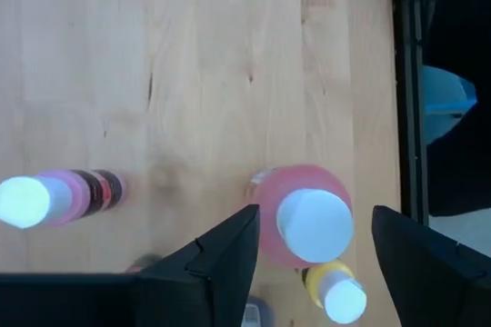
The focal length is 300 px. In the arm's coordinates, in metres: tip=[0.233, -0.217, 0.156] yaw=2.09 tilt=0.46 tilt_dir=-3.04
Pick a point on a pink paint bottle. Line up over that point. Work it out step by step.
Pink paint bottle: at (47, 199)
Spot straight below the gripper: (315, 217)
Error right in the image ≈ -0.125 m
Error up in the image ≈ 0.006 m
Image right, in the arm's axes = (cos(yaw), sin(yaw)) = (cos(2.09), sin(2.09)) = (-0.496, 0.868)
Image up, in the arm's axes = (-sin(yaw), cos(yaw)) = (-0.868, -0.496)
Move = error right * image right + error up * image up = -0.125 * (-0.496, 0.868) + 0.006 * (-0.868, -0.496) = (0.057, -0.111) m
New position = tip + move = (0.233, -0.217) + (0.057, -0.111) = (0.290, -0.328) m
Distance to move = sqrt(0.057^2 + (-0.111)^2) = 0.125 m
Lined up already (within 0.02 m)? 0.125 >= 0.02, so no
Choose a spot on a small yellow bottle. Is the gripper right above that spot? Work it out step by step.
Small yellow bottle: at (336, 292)
Spot straight below the gripper: (315, 217)
Error right in the image ≈ 0.033 m
Error up in the image ≈ -0.052 m
Image right, in the arm's axes = (cos(yaw), sin(yaw)) = (cos(2.09), sin(2.09)) = (-0.496, 0.868)
Image up, in the arm's axes = (-sin(yaw), cos(yaw)) = (-0.868, -0.496)
Move = error right * image right + error up * image up = 0.033 * (-0.496, 0.868) + (-0.052) * (-0.868, -0.496) = (0.029, 0.054) m
New position = tip + move = (0.233, -0.217) + (0.029, 0.054) = (0.262, -0.163) m
Distance to move = sqrt(0.029^2 + 0.054^2) = 0.061 m
Lined up (within 0.02 m)? 0.061 >= 0.02, so no
